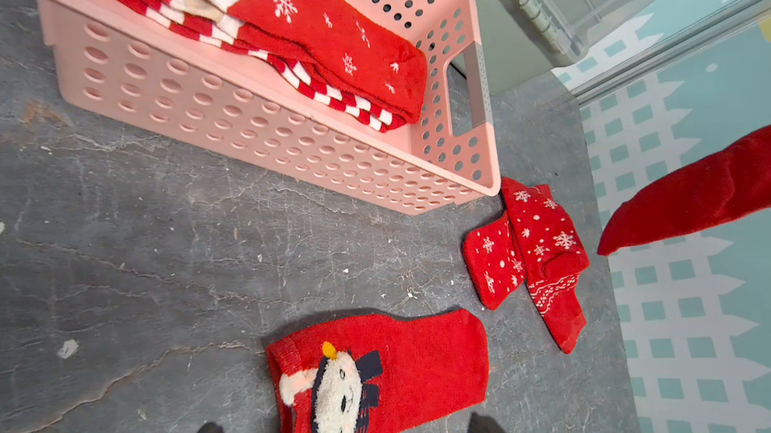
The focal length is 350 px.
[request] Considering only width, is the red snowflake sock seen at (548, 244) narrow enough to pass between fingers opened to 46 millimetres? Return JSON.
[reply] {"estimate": false}
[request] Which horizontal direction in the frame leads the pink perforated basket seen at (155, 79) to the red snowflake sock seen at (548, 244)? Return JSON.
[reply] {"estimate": "right"}
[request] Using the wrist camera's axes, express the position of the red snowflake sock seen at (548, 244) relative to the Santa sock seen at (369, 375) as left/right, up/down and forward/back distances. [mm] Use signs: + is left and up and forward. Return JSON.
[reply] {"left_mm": -242, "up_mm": 88, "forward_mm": 199}
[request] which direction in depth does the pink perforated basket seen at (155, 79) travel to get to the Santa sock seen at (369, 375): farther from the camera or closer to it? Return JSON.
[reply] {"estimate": "farther"}
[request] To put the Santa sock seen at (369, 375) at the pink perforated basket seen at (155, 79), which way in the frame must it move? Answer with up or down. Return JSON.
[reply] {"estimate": "up"}
